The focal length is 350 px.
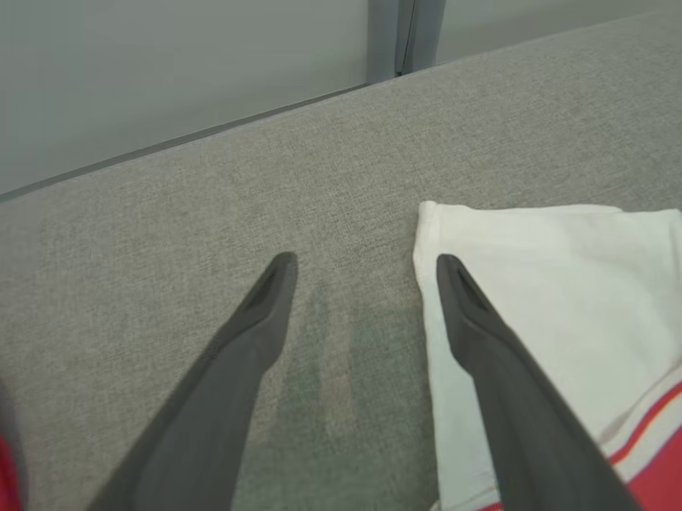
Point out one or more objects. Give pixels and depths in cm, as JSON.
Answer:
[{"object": "white sleeve", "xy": [563, 283], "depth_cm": 14.5}]

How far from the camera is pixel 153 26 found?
35.2cm

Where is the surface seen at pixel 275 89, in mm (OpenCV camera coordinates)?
(-91, -233, 480)

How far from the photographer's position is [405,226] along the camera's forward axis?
0.523 ft

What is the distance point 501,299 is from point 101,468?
0.558 ft

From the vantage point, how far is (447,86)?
197mm

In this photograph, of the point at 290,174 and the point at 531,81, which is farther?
the point at 531,81

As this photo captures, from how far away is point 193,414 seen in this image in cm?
6.2

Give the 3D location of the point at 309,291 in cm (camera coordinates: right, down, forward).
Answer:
(-1.3, 1.5, 15.1)

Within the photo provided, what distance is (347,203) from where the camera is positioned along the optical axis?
166 mm

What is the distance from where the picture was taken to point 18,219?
177 mm

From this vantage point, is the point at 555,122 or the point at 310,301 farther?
the point at 555,122

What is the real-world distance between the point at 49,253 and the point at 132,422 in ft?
0.302

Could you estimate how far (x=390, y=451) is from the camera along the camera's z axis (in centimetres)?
13.0

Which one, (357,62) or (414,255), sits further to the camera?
(357,62)

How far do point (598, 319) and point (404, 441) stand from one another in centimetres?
9.4

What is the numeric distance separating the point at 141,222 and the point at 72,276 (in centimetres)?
3.7

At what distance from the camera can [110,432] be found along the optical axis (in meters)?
0.136
